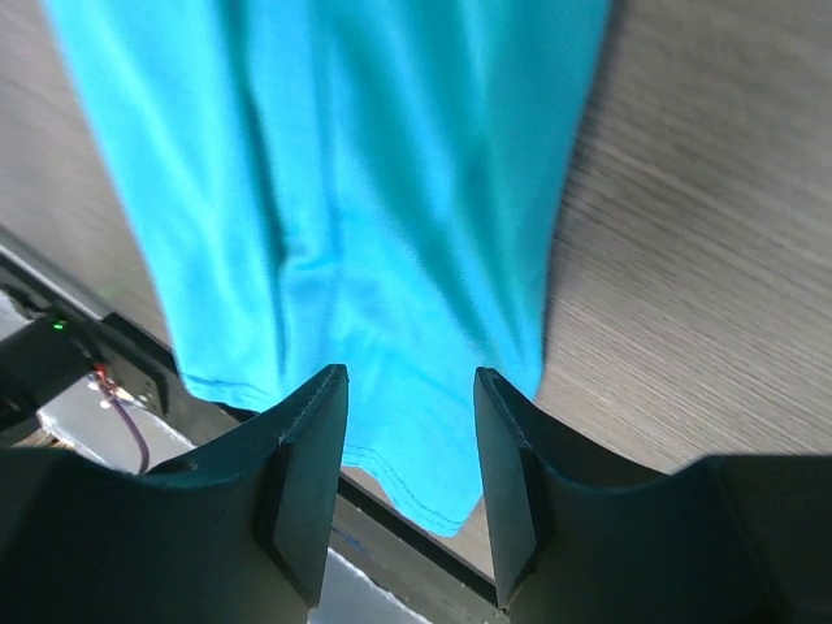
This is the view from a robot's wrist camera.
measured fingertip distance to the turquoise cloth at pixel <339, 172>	72 millimetres
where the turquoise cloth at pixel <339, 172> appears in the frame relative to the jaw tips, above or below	above
